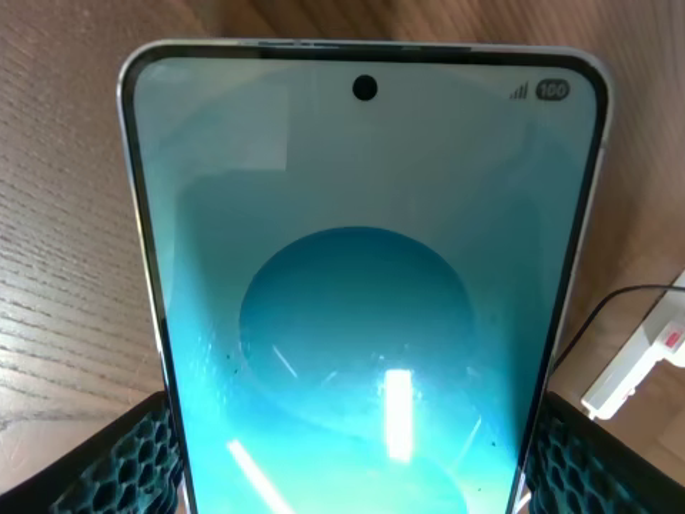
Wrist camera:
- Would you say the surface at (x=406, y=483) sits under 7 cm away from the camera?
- No.
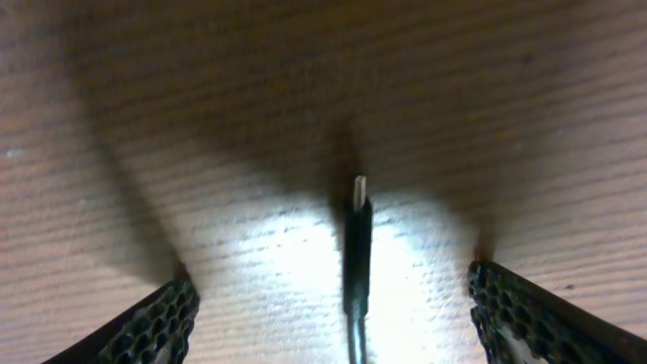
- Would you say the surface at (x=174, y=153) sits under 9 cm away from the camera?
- Yes.
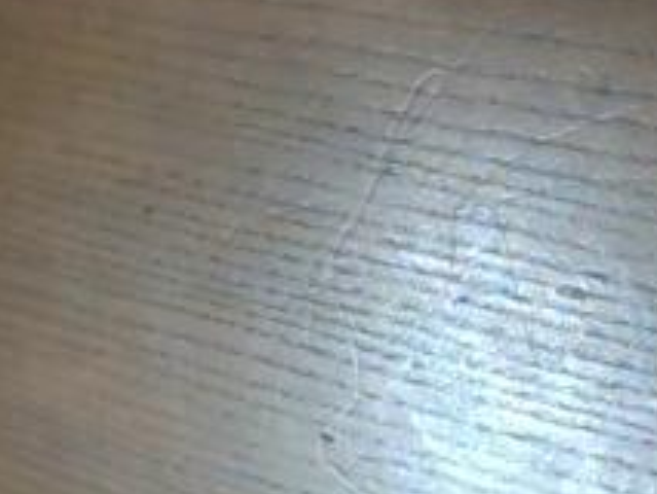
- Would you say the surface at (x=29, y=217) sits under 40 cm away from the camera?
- Yes.
